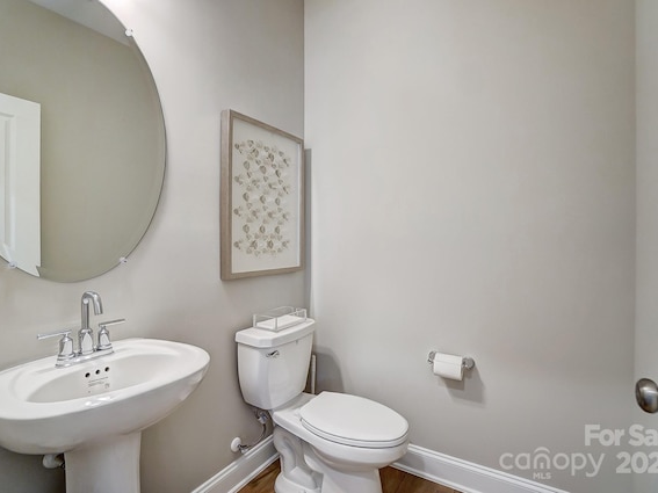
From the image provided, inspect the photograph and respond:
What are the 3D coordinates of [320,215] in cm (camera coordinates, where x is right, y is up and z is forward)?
(-5, 19, 200)

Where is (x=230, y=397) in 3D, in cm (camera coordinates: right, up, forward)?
(-47, -72, 154)

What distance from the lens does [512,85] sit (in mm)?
1453

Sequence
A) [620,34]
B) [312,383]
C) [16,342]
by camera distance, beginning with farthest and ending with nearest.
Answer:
[312,383] > [620,34] > [16,342]

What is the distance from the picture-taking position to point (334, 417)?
1.40 metres

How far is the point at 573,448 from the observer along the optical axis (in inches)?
53.9

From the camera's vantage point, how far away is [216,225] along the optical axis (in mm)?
1492

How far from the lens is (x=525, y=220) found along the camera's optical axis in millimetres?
1442

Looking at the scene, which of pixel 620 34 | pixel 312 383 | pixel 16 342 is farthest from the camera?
pixel 312 383

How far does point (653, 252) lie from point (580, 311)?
0.40m

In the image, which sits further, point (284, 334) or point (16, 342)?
point (284, 334)

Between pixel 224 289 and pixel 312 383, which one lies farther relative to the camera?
pixel 312 383

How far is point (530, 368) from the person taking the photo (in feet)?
4.72

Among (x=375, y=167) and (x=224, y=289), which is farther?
(x=375, y=167)

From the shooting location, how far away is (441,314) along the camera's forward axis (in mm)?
1628

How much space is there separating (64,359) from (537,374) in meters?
1.78

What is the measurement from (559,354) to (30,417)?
1.78 m

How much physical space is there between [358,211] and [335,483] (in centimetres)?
131

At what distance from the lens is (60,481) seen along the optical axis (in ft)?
3.31

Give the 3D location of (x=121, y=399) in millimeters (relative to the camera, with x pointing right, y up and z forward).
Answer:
(-500, -369, 785)

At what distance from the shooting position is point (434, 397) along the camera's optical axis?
1652 millimetres

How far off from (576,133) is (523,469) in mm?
1506

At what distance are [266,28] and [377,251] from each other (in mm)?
1358
